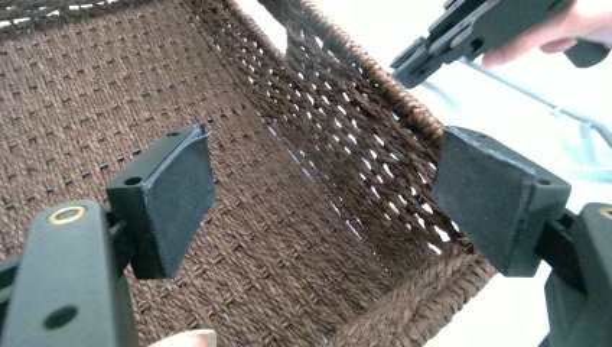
the spot at pixel (355, 127) camera range: 171 millimetres
closer: the spot at pixel (478, 23) or the spot at pixel (583, 78): the spot at pixel (478, 23)
less depth (the spot at pixel (276, 80) vs the spot at pixel (201, 100)): the spot at pixel (276, 80)
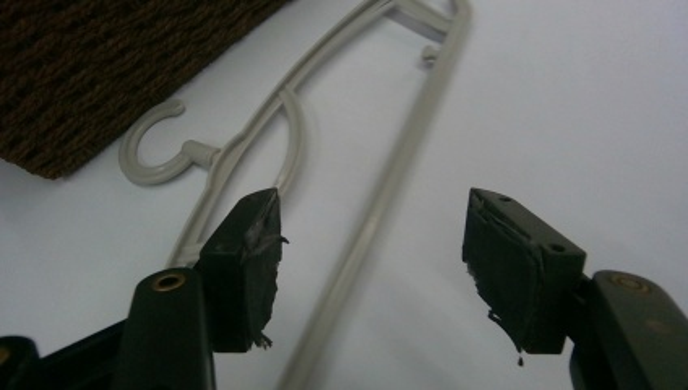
the spot at pixel (524, 364) camera range: 156 millimetres
closer: the spot at pixel (438, 270) or the spot at pixel (440, 67): the spot at pixel (438, 270)
less depth (the spot at pixel (555, 369) vs the spot at pixel (258, 156)): the spot at pixel (555, 369)
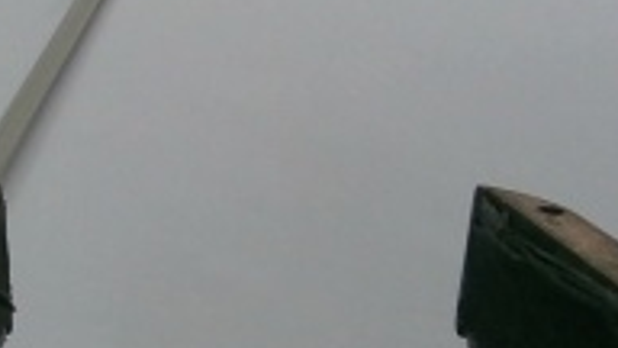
the spot at pixel (288, 227) camera range: 251 millimetres
closer: the spot at pixel (455, 188) or the spot at pixel (580, 223): the spot at pixel (580, 223)
less depth (the spot at pixel (529, 281) vs the spot at pixel (246, 149)): the spot at pixel (529, 281)
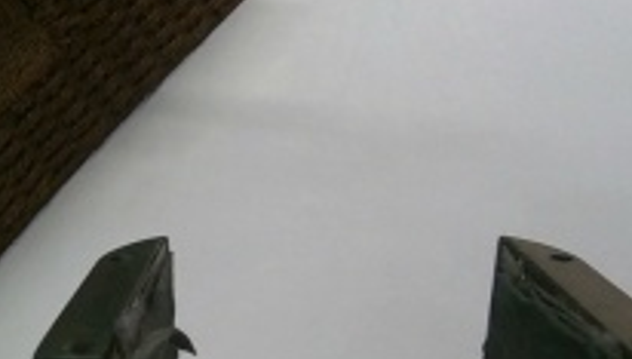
the spot at pixel (599, 231) camera range: 265 millimetres
closer: the spot at pixel (142, 253) or the spot at pixel (532, 99): the spot at pixel (142, 253)
less depth (the spot at pixel (434, 111) vs the spot at pixel (388, 280)): the spot at pixel (388, 280)
